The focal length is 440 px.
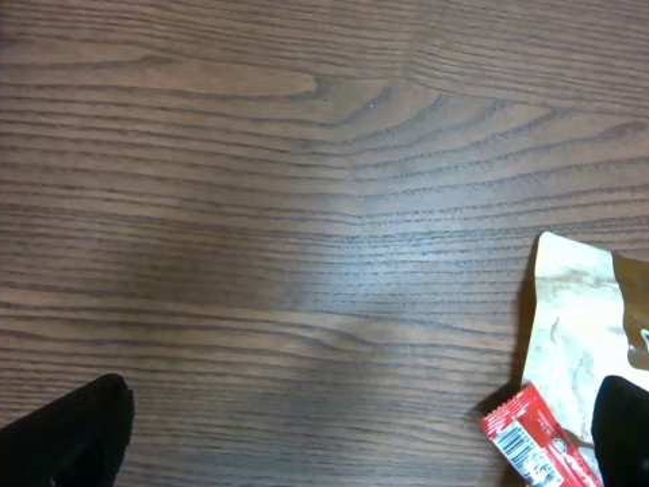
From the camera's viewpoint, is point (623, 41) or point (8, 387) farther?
point (623, 41)

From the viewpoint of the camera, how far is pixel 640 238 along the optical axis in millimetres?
230

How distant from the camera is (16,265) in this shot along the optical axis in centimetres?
22.0

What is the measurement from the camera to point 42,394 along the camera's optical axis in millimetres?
216

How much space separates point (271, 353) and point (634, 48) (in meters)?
0.264

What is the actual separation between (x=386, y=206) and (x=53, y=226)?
164mm

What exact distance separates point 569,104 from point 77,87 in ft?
0.849

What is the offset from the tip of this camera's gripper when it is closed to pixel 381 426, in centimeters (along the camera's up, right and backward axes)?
(-5.9, 2.3, -12.5)

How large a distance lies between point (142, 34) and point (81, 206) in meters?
0.092

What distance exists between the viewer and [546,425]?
0.670 feet

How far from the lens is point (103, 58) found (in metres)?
0.227

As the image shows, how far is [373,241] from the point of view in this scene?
226 millimetres

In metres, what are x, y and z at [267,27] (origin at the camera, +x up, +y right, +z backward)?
(0.112, -0.029, -0.231)

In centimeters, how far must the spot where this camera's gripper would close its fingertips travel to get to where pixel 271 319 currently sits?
13.1

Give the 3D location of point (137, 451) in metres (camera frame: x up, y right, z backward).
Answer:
(-0.100, -0.089, -0.216)

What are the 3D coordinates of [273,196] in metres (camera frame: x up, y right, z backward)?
(0.024, -0.025, -0.226)

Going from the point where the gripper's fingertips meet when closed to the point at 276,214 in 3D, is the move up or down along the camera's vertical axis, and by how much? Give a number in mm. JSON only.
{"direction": "up", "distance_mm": 49}

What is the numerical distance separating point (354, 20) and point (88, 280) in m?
0.189

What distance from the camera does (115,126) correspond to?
0.740 ft

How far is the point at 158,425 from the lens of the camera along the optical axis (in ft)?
0.712

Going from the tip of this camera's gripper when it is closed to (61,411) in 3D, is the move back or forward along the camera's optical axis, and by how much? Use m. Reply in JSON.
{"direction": "back", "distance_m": 0.018}

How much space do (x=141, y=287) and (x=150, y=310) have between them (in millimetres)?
12

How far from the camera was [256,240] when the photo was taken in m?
0.224
